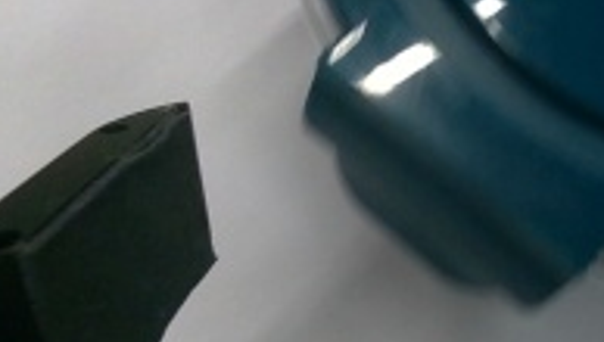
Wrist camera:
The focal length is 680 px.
Query: What distance separates the spot at (29, 312) from the camera? Report lengths in cm. No need to be exact. Use a full sentence.
Result: Seen from the camera, the spot at (29, 312) lies at a depth of 7 centimeters.
Query: How far into the scene is the spot at (337, 300), counting from the camera? Report lengths in cm. No need to be exact. Use a full sentence.
Result: Looking through the camera, the spot at (337, 300) is about 15 centimeters away.
Query: Depth-wise, the spot at (403, 281) or the spot at (101, 244): which comes first? Use a full sentence.
Result: Comparing the spot at (403, 281) and the spot at (101, 244), the smaller distance from the camera belongs to the spot at (101, 244).
Query: Which of these is closer to the viewer: the spot at (23, 35) or the spot at (372, 1)? Use a full sentence.
Result: The nearer to the camera, of the spot at (23, 35) and the spot at (372, 1), is the spot at (372, 1).
Query: How far apart, point to point, are the spot at (403, 281) and the spot at (247, 331)? Report lengths in cm. No need to be exact. Use a full sentence.
Result: The segment joining the spot at (403, 281) and the spot at (247, 331) has a length of 4 centimeters.
Query: Looking at this photo, what's the depth of the spot at (247, 331)? Report lengths in cm. No need to be exact. Use a full sentence.
Result: From the viewpoint of this photo, the spot at (247, 331) is 15 centimeters away.
Query: Kindly provide the distance between the spot at (101, 244) and the spot at (29, 312). Report lengths in cm. No need to be exact. Use a full sentence.
Result: Measured in 3D, the distance from the spot at (101, 244) to the spot at (29, 312) is 1 centimeter.
Query: Could you work out the distance between the spot at (23, 35) and the spot at (372, 1)? Report lengths in cm. No need to be exact. Use a full sentence.
Result: A string stretched from the spot at (23, 35) to the spot at (372, 1) would measure 11 centimeters.
